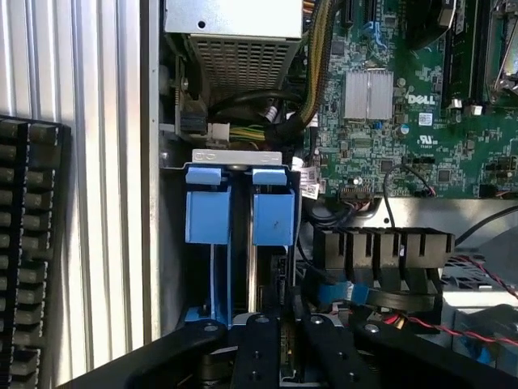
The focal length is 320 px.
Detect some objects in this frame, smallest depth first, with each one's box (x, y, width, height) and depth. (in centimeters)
- silver heatsink: [164, 0, 139, 100]; 15.4 cm
- blue plastic drive bracket: [185, 166, 37, 20]; 15.4 cm
- blue plastic drive bracket: [253, 169, 34, 17]; 15.6 cm
- blue plastic drive bracket: [185, 186, 46, 59]; 16.1 cm
- blue plastic drive bracket: [253, 190, 42, 56]; 16.2 cm
- black yellow cable bundle: [265, 0, 78, 146]; 20.9 cm
- black yellow cable bundle: [230, 126, 35, 16]; 22.4 cm
- silver heatsink: [342, 71, 51, 49]; 28.8 cm
- green circuit board: [314, 0, 204, 199]; 30.7 cm

